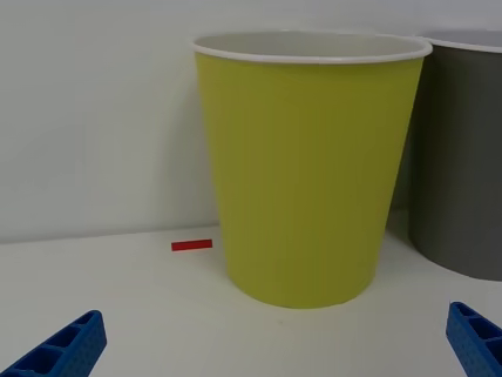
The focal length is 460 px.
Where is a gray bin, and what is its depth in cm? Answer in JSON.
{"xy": [487, 175], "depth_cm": 42.0}
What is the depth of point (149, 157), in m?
0.521
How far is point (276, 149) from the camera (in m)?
0.351
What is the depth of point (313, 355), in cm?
37.4
